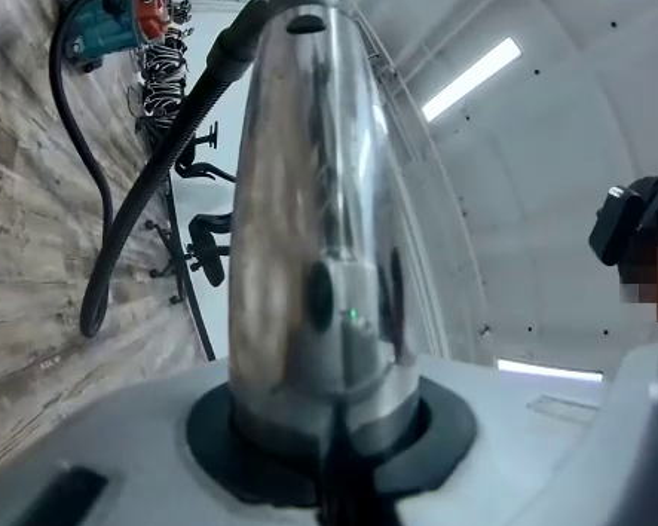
### Give me the direct distance from the point at (395,135) to the point at (201,49).
[A] 3.24 m
[B] 4.59 m
[A] 3.24 m

### How far from the camera would you say the point at (146,306) is?
[A] 2.33 m
[B] 1.08 m
[B] 1.08 m

### what depth is the point at (510,113) at
[A] 1.90 m
[B] 4.11 m
[A] 1.90 m

### Can you measure the point at (146,306) to the point at (129,244)?
[A] 0.38 m
[B] 0.71 m
[A] 0.38 m

